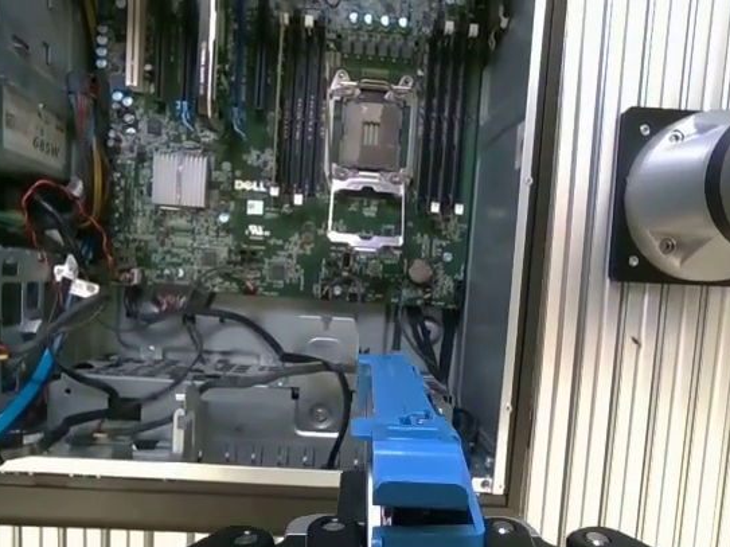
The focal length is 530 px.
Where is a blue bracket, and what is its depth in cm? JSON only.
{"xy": [429, 536], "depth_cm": 10.3}
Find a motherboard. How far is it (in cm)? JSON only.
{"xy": [292, 141], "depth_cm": 45.4}
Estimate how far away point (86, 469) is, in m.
0.318
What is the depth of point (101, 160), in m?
0.383
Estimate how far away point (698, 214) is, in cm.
42.2
